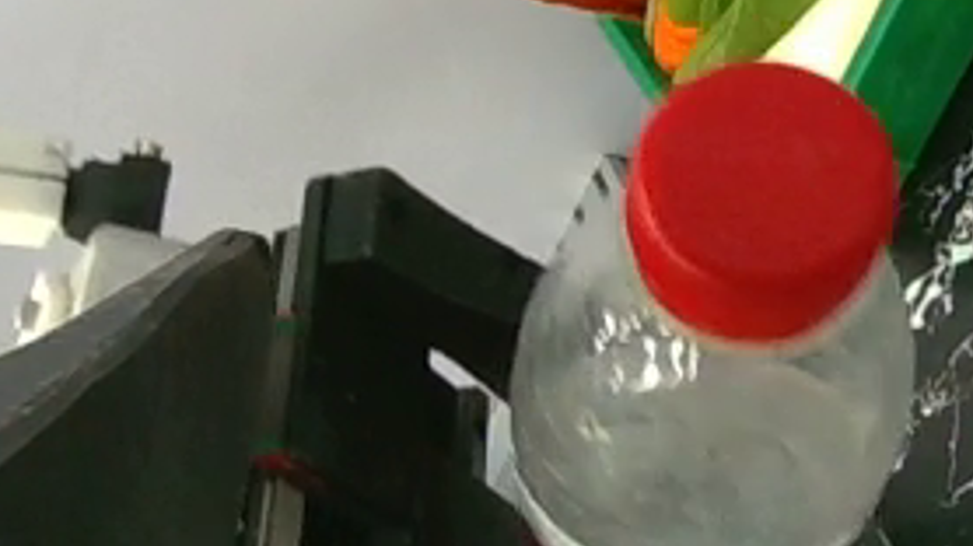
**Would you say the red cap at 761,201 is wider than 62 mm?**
nope

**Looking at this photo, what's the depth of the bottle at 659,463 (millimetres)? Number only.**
208

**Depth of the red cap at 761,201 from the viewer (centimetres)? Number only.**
15.5

